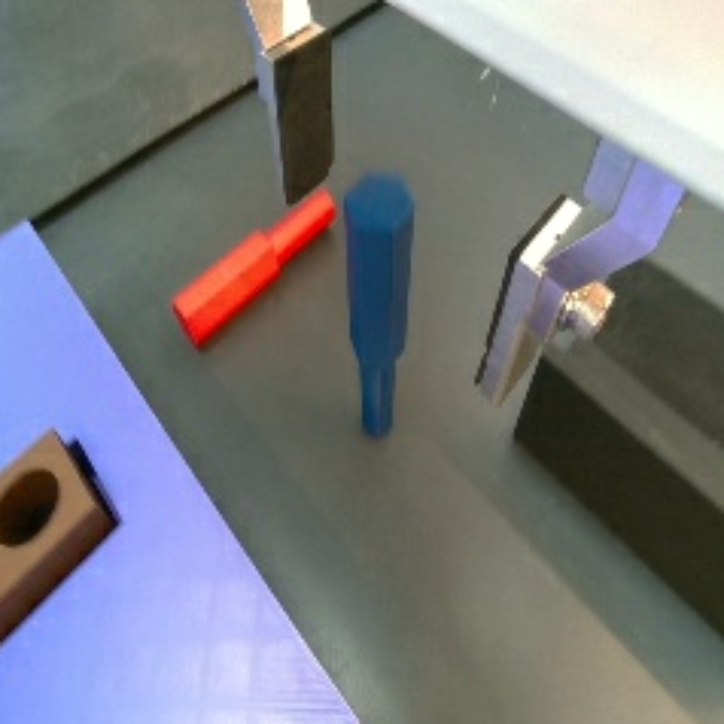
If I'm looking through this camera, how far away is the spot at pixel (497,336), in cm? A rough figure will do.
12 centimetres
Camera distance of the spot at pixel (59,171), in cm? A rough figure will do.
29 centimetres
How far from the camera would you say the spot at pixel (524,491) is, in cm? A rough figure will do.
21 centimetres
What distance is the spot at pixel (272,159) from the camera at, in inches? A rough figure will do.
13 inches
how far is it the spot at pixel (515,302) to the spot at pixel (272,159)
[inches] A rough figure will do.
10 inches
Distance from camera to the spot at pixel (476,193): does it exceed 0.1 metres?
yes
